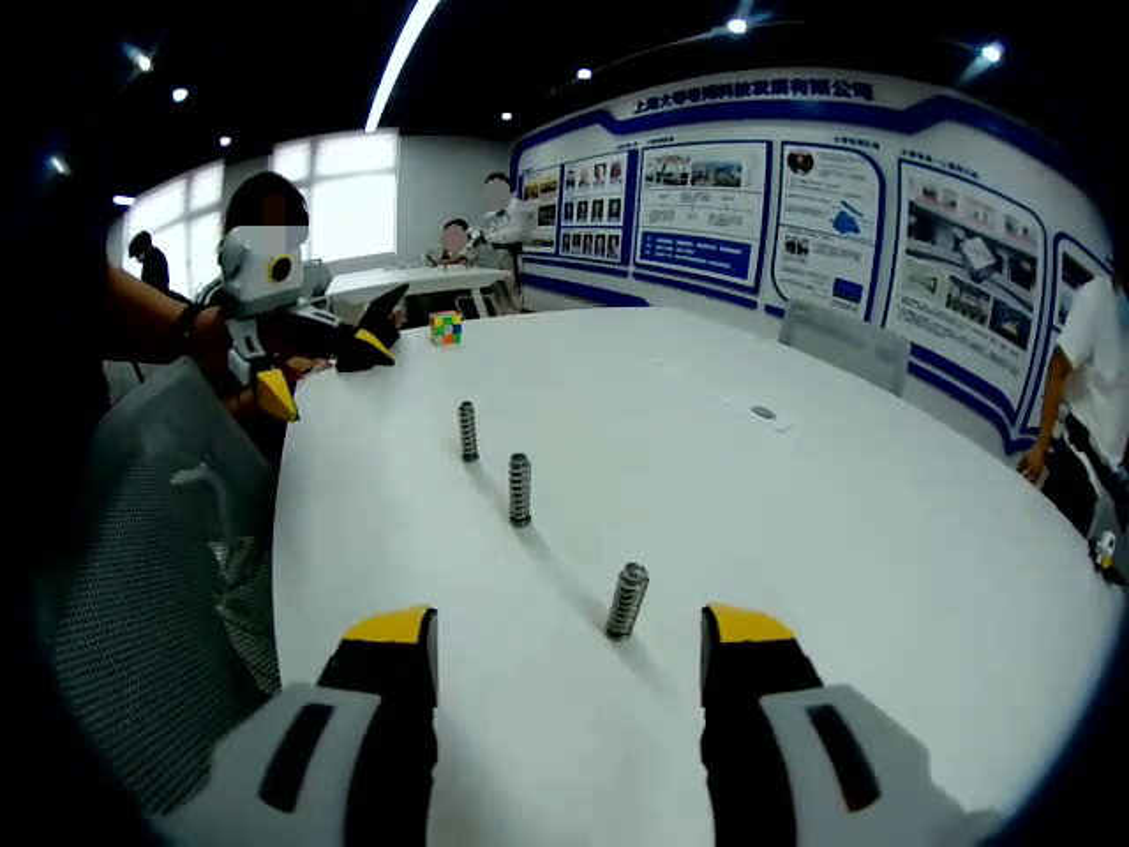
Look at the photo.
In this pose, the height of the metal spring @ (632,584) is 2 in.
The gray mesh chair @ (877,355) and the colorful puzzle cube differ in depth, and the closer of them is the colorful puzzle cube.
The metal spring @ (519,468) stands 2 in high.
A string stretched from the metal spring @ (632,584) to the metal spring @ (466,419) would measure 9 in.
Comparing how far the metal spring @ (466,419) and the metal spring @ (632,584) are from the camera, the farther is the metal spring @ (466,419).
